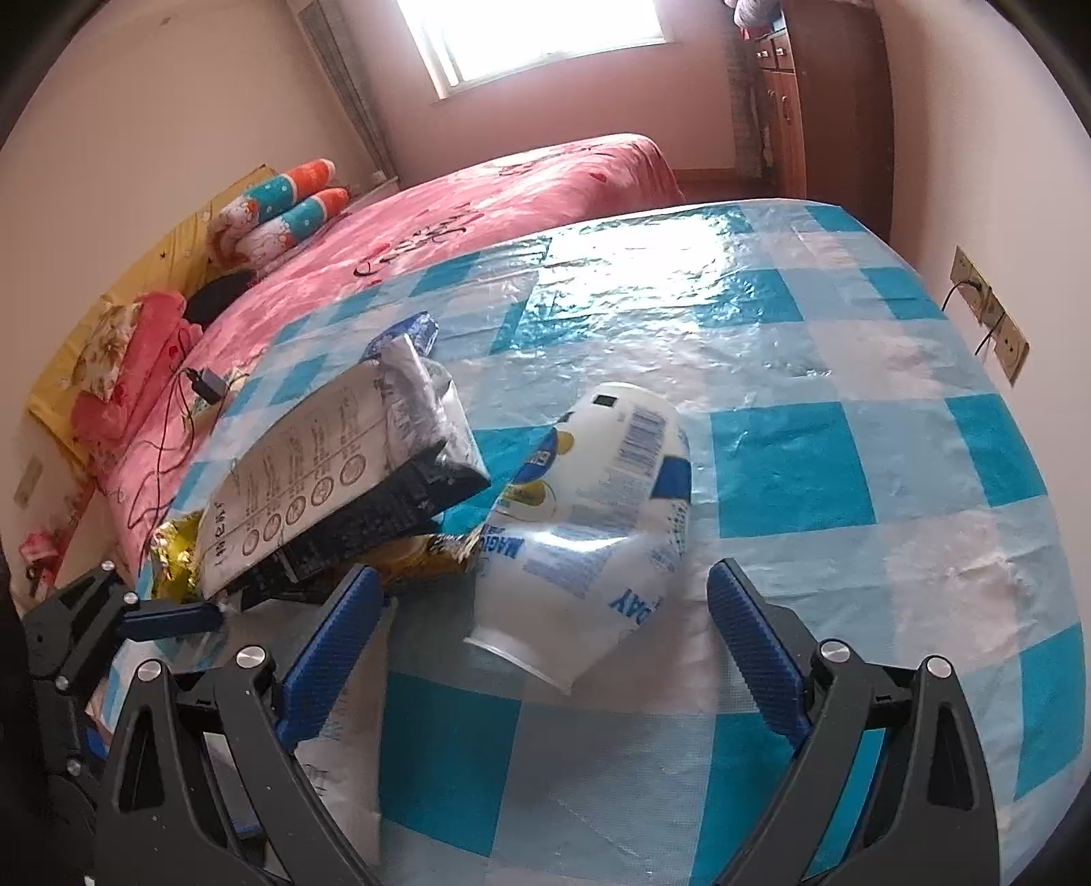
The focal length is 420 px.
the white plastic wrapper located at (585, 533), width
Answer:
5.9 centimeters.
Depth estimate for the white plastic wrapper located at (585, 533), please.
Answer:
11.6 centimeters.
